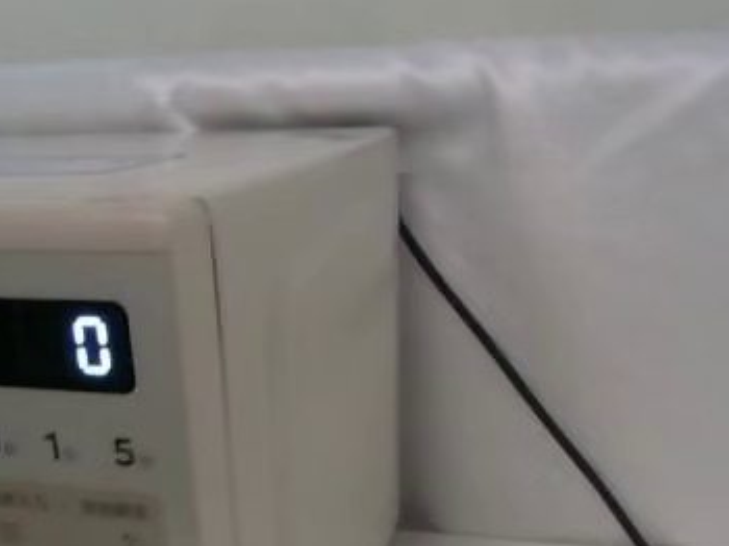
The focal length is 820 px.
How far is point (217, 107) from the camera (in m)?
0.468
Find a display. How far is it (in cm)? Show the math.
Position in the image: (7, 340)
Endpoints: (37, 386), (40, 300)
Span in the image = √((40 − 37)² + (386 − 300)²) = 86 px
Physical span ≈ 2.2 cm
Depth = focal length × physical span ÷ span in the image = 820 × 2.2 ÷ 86 = 21.0 cm
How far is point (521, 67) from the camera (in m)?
0.422
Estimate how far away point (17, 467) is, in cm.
22.1
